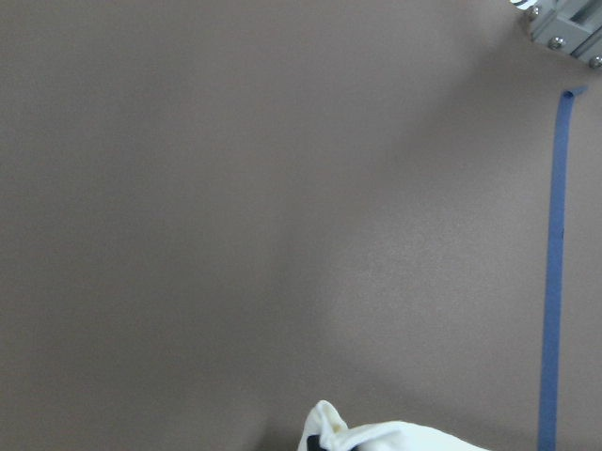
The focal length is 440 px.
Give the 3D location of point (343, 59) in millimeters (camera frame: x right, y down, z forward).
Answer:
(25, -100, 259)

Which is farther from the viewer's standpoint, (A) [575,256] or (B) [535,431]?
(A) [575,256]

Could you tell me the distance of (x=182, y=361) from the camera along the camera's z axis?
7.19 inches

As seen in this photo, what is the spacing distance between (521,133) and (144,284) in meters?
0.235

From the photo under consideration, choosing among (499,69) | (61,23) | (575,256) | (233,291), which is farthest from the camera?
(499,69)

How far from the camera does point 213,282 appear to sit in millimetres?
197

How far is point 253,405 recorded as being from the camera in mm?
183

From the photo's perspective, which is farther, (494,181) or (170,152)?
(494,181)

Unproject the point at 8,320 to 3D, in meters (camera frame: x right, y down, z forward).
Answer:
(-0.116, 0.037, 0.173)

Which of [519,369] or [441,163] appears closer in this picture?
[519,369]

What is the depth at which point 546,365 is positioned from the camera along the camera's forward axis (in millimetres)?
220

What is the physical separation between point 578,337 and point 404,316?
0.324 feet

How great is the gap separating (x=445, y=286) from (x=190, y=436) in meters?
0.138

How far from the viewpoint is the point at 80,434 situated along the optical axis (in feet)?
0.543

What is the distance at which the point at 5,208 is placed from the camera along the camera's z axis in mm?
187

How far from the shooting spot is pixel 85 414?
0.168 m

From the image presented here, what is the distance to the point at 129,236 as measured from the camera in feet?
0.641

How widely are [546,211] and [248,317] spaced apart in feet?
0.601

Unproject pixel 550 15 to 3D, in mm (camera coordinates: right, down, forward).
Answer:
(161, -137, 280)

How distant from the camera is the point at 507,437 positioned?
0.202 meters

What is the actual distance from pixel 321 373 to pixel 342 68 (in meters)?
0.171

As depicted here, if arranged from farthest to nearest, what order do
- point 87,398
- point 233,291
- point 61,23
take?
point 61,23
point 233,291
point 87,398

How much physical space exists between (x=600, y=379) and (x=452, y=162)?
13.7 cm
